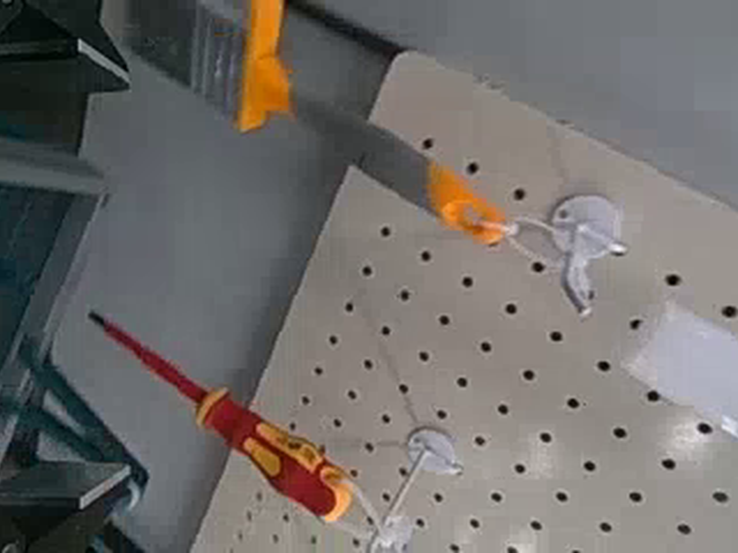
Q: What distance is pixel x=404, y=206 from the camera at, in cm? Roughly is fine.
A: 29 cm, roughly.
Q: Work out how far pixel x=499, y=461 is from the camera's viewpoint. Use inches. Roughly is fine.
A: It's 12 in away.
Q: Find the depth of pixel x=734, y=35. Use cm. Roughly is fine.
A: 22 cm, roughly.
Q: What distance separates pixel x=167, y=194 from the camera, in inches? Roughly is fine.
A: Roughly 16 in.
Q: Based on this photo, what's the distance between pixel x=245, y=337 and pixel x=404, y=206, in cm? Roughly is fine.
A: It's about 19 cm.
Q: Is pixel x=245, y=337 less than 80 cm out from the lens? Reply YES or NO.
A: YES
